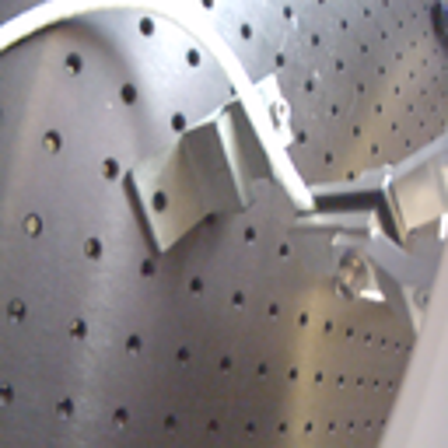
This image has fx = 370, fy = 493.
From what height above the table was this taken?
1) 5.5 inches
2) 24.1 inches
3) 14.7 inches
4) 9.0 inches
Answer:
1
